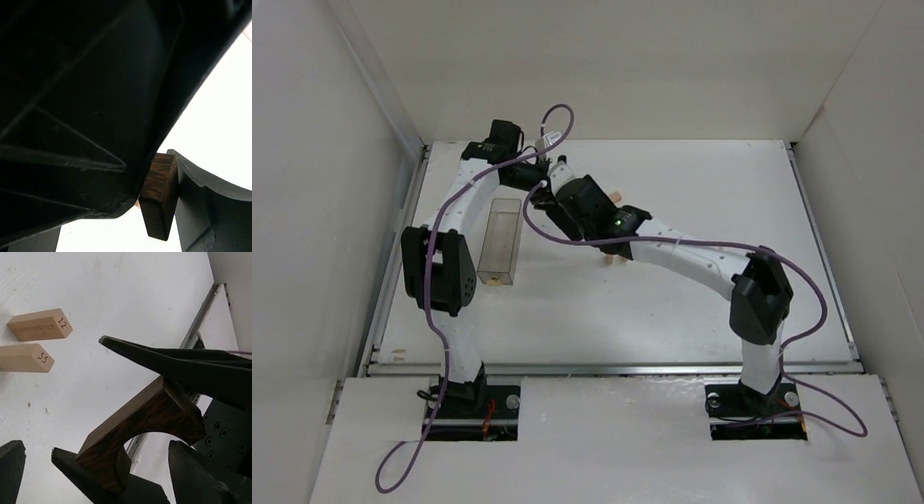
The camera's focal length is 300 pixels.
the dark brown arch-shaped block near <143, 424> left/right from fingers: right by 2.3 cm
